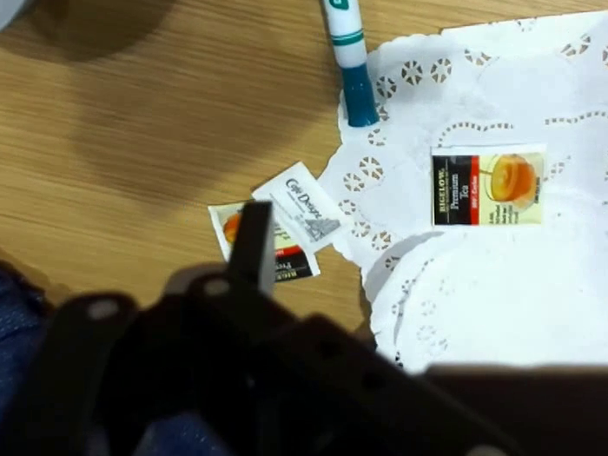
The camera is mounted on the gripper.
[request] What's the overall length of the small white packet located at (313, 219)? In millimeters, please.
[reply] 57
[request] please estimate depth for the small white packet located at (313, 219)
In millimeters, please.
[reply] 405
